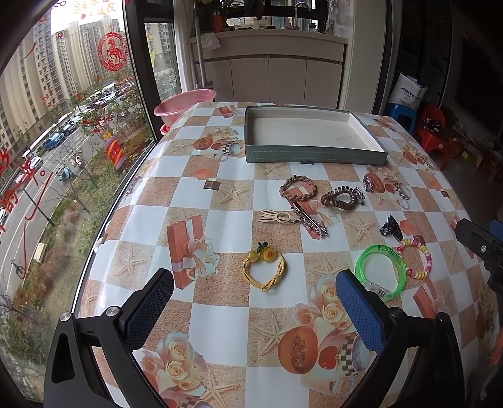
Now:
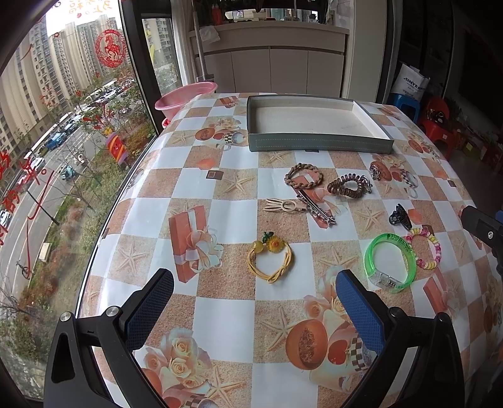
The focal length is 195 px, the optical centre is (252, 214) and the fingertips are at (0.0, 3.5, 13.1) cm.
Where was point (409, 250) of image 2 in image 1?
[400, 260]
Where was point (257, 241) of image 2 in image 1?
[251, 251]
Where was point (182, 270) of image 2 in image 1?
[179, 277]
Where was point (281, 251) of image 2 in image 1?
[275, 261]
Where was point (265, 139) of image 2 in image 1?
[261, 151]
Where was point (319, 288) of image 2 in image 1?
[311, 297]
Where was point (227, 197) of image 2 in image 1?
[223, 207]
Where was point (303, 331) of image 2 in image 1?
[295, 337]
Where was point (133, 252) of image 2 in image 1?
[131, 258]
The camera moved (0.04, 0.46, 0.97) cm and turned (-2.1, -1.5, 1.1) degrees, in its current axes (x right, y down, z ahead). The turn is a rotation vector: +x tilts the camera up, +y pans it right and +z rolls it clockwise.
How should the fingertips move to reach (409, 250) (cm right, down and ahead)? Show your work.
In image 1: (400, 260)
Lens distortion: too large to triangulate
Estimated depth ≈ 18.6 cm
Right of the camera ≈ 20.1 cm
Down from the camera ≈ 4.6 cm
From the fingertips = (right, down, depth) − fingertips = (20.1, 4.6, 18.6) − (0.0, 3.5, 13.1) = (20.1, 1.1, 5.5) cm
Between the fingers? no
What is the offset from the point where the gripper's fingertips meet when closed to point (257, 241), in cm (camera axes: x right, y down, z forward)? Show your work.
In image 1: (251, 251)
Lens distortion: small
With the camera's turn undone = (251, 251) rotated by (2.1, 1.5, -1.1) degrees = (257, 244)
Shift in y = 244 − 241 = 3 px, too small to triangulate
Estimated depth ≈ 21.7 cm
Right of the camera = (x − centre x) × depth ÷ focal length = (257 − 252) × 21.7 ÷ 195 = 0.6 cm
Down from the camera = (y − centre y) × depth ÷ focal length = (241 − 214) × 21.7 ÷ 195 = 3.0 cm
From the fingertips = (right, down, depth) − fingertips = (0.6, 3.0, 21.7) − (0.0, 3.5, 13.1) = (0.6, -0.5, 8.6) cm
Between the fingers? no
